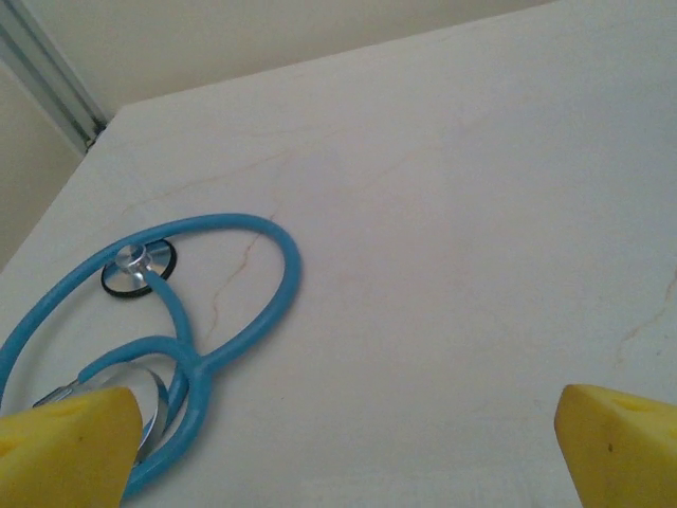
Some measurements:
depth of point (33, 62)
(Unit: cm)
41.1

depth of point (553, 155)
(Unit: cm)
23.7

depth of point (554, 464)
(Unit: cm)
13.8

